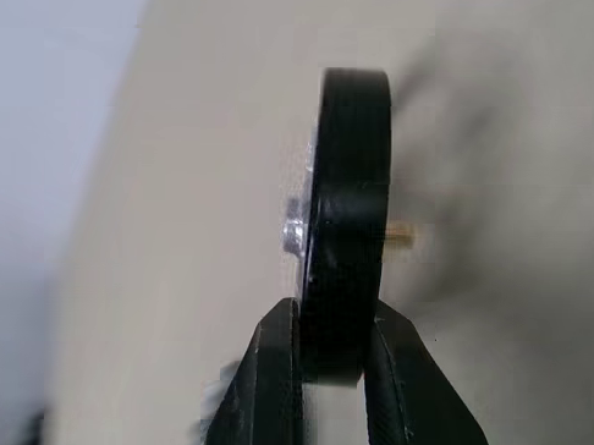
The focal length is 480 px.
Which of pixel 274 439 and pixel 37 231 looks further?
pixel 37 231

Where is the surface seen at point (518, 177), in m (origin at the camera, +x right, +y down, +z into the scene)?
(0.053, -0.011, 0.119)

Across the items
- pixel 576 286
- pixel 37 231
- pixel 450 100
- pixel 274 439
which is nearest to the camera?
pixel 274 439

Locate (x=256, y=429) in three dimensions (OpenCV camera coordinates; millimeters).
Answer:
(-6, 28, 64)

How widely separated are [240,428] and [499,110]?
10.3 cm

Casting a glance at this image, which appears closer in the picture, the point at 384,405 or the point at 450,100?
the point at 384,405

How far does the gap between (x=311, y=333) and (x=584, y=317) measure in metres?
0.06

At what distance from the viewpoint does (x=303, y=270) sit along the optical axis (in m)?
0.08

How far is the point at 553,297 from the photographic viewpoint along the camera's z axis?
0.11 meters

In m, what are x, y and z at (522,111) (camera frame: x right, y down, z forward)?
(0.055, -0.027, 0.122)

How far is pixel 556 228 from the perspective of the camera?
0.357 feet

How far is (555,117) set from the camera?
11.4cm

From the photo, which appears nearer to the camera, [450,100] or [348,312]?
[348,312]

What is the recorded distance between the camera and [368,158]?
0.275ft

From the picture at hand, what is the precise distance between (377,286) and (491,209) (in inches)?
2.15

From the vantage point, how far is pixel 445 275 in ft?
0.43

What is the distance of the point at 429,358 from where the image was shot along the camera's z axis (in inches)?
3.04

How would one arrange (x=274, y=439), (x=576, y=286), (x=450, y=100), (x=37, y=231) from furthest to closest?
1. (x=37, y=231)
2. (x=450, y=100)
3. (x=576, y=286)
4. (x=274, y=439)

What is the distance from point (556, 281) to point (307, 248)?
0.199 ft

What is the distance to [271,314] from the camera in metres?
0.09

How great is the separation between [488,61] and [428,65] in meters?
0.02

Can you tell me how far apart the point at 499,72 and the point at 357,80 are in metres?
0.06

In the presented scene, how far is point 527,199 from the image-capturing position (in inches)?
4.56
